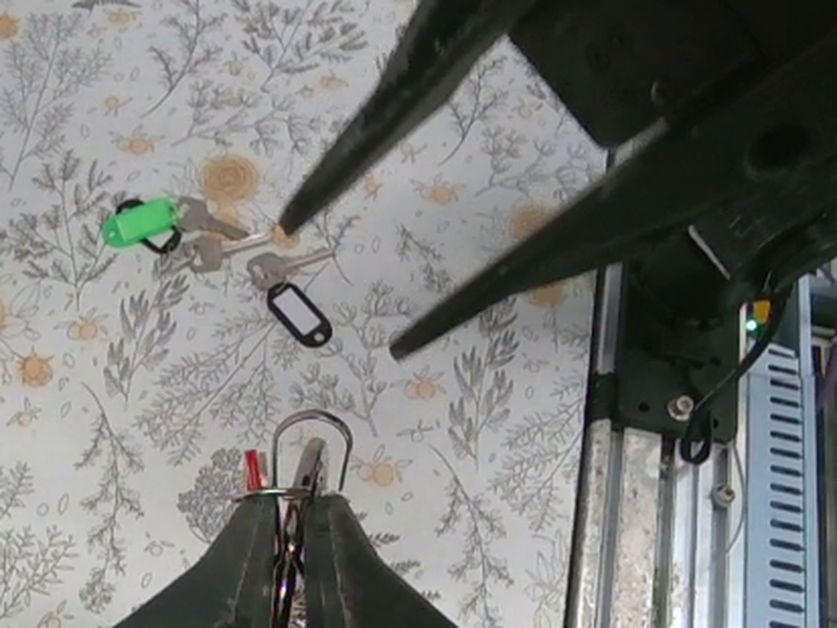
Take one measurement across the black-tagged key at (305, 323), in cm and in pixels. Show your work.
Real span ≈ 4.8 cm
Edges: (273, 287), (324, 344)
Span in pixels = √((324 − 273)² + (344 − 287)²) = 76 px
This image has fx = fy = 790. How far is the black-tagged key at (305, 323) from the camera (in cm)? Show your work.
Depth = focal length × real span ÷ span in pixels = 790 × 4.8 ÷ 76 = 49.9 cm
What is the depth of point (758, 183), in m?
0.14
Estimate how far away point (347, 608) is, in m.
0.09
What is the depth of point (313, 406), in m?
0.46
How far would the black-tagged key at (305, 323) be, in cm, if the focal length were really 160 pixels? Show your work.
Depth = focal length × real span ÷ span in pixels = 160 × 4.8 ÷ 76 = 10.1 cm
